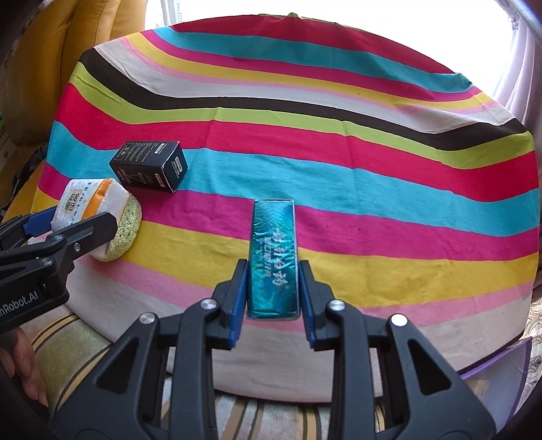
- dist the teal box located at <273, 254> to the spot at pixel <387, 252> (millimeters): 121
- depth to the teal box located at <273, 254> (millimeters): 109
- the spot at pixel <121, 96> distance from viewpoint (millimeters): 264
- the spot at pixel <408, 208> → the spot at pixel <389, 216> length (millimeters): 34
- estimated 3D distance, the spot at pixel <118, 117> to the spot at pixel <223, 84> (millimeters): 212
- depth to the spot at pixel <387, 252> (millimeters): 168
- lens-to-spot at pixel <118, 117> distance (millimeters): 268
